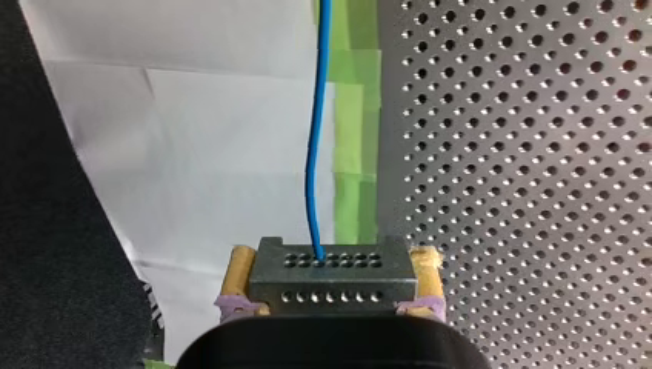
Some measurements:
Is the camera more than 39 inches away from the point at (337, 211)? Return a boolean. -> False
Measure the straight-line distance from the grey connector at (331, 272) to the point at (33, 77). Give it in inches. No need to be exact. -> Somewhere around 19 inches.
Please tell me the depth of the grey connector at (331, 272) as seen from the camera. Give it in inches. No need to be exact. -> Looks like 5 inches.
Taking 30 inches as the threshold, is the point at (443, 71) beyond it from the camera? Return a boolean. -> False
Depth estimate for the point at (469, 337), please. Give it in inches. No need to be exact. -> 18 inches from the camera.
